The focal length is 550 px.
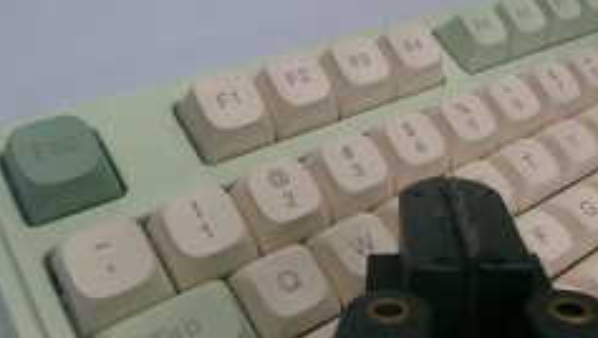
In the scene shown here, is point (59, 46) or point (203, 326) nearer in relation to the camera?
point (203, 326)

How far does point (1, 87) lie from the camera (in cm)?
18.2

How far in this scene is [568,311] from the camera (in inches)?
2.65

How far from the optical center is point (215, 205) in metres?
0.118

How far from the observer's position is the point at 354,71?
146 mm

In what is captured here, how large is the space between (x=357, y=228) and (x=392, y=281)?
0.037m

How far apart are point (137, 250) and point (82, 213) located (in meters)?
0.019

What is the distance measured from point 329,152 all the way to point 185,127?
0.036m

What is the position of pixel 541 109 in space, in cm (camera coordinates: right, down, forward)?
(7.2, -1.8, 15.7)

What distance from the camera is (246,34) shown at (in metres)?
0.212

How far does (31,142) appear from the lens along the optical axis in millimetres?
119

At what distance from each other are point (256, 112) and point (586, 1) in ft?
0.430

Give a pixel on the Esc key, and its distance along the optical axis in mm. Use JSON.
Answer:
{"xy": [59, 165], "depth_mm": 118}

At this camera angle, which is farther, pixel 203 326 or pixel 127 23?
pixel 127 23

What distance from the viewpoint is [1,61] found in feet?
0.618

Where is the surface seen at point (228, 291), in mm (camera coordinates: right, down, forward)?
(-14, 25, 112)

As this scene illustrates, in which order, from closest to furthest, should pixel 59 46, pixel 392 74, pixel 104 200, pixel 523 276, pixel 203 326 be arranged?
pixel 523 276, pixel 203 326, pixel 104 200, pixel 392 74, pixel 59 46

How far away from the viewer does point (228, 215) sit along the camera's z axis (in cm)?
11.7
